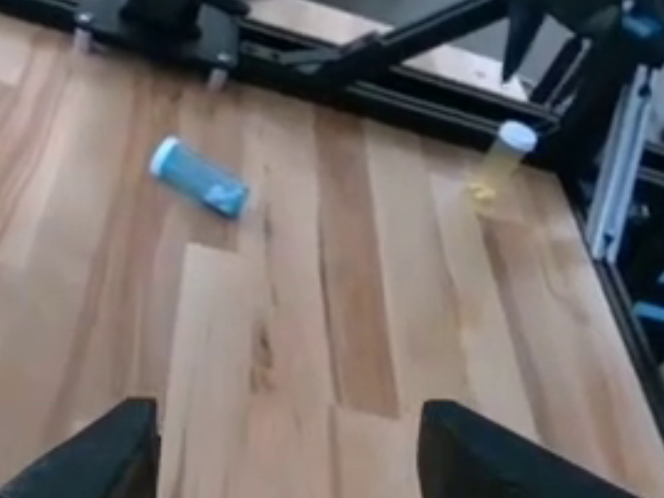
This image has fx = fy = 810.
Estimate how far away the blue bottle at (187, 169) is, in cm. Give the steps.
Actual size ≈ 6.7 cm
Opposite edges: (154, 150), (243, 203)
Apparent size = √((243 - 154)² + (203 - 150)²) = 104 px
Distance = focal length × actual size / apparent size = 810 × 6.7 / 104 = 52.2 cm
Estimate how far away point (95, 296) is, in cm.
44.4
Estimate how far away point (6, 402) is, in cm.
38.2
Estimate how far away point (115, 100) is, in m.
0.57
